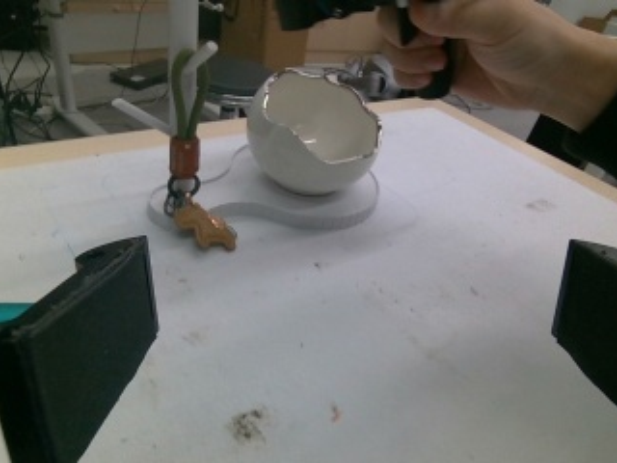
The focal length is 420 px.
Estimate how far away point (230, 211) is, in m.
0.40
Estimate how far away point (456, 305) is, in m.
0.36
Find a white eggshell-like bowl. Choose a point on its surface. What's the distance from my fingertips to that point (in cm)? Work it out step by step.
Where the fingertips would meet: at (348, 259), depth ~ 11.4 cm
White eggshell-like bowl: at (313, 126), depth ~ 46.4 cm
Ahead = object depth - fingertip depth = 46.4 - 11.4 = 35.0 cm
Right of the fingertips ~ -0.9 cm
Down from the fingertips ~ -12.4 cm
Distance = sqrt(ahead**2 + right**2 + down**2) = sqrt(35.0**2 + (-0.9)**2 + (-12.4)**2) = 37.1 cm
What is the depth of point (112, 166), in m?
0.43
